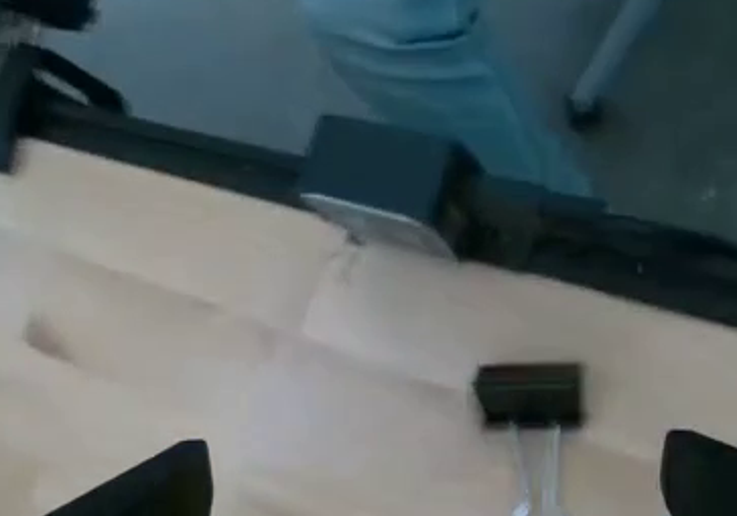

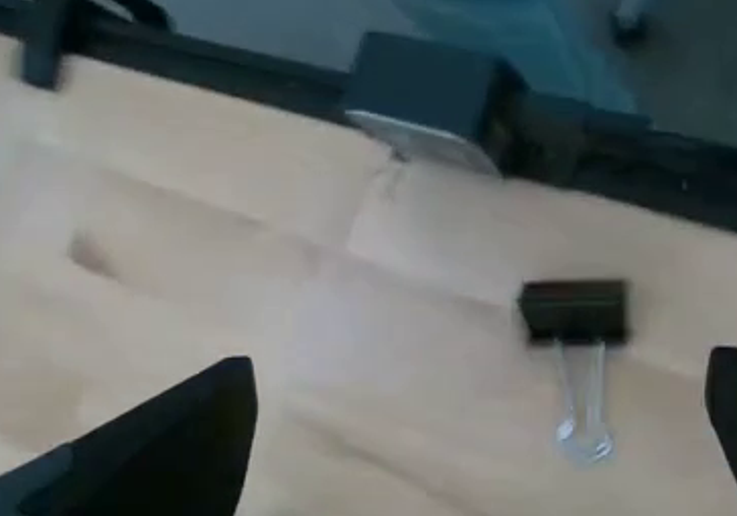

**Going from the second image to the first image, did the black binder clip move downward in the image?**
yes

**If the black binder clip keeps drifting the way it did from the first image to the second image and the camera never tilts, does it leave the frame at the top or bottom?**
top

